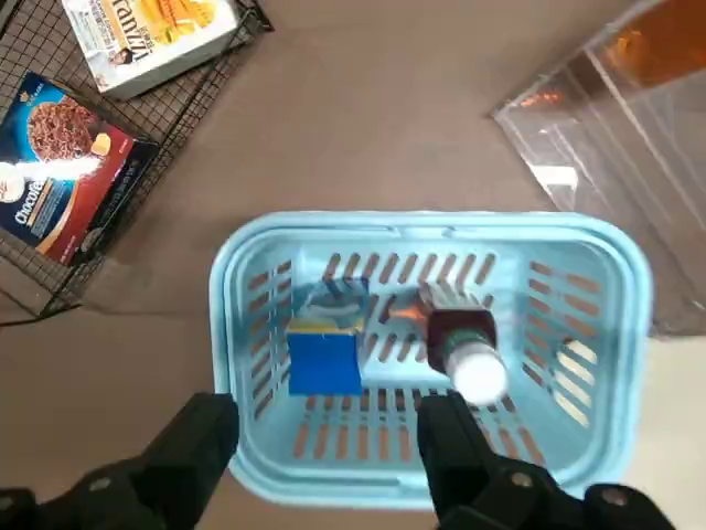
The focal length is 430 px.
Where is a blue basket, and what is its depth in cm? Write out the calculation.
Pixel: (428, 226)
Edge pixels: (211, 359), (643, 361)
Size in pixels = sqrt((643 - 211)**2 + (361 - 359)**2) = 432 px
Physical size ~ 32.2 cm
Distance from the camera = focal length * physical size / size in pixels = 430 * 32.2 / 432 = 32.1 cm
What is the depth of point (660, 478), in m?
0.514
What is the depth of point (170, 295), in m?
0.507
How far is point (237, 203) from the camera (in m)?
0.485
